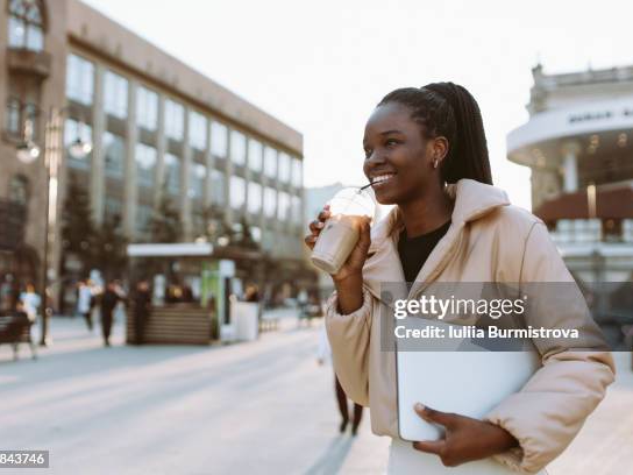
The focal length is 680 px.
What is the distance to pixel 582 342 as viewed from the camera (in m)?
1.34

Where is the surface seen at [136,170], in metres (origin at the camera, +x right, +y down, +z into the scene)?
(-12.56, -4.68, 47.75)

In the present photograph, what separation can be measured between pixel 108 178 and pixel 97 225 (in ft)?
13.9

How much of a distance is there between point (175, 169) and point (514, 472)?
53805mm

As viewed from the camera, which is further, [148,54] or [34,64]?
[148,54]

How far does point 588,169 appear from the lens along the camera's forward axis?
5169 centimetres

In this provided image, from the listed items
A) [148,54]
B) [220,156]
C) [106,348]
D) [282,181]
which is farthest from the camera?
[282,181]

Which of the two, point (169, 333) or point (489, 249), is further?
point (169, 333)

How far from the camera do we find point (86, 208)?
129 feet

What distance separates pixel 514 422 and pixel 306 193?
1148 millimetres

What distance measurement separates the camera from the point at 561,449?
1.34m

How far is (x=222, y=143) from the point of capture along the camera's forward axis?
200ft

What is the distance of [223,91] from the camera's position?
59656 mm

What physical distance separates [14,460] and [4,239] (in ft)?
86.9

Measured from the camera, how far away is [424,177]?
1.61m

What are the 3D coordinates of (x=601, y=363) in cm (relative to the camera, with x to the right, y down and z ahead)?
(56, 25, 134)

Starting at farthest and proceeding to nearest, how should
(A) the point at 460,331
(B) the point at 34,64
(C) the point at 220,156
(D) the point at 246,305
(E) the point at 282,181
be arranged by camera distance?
(E) the point at 282,181
(C) the point at 220,156
(B) the point at 34,64
(D) the point at 246,305
(A) the point at 460,331

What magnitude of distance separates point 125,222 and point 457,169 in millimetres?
46212

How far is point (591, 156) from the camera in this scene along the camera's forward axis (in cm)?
4875

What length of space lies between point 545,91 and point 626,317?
5461cm

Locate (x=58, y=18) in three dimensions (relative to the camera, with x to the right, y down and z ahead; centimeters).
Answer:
(-1372, -1168, 3637)

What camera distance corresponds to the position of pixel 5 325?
13742mm

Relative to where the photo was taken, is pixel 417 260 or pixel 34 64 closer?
pixel 417 260
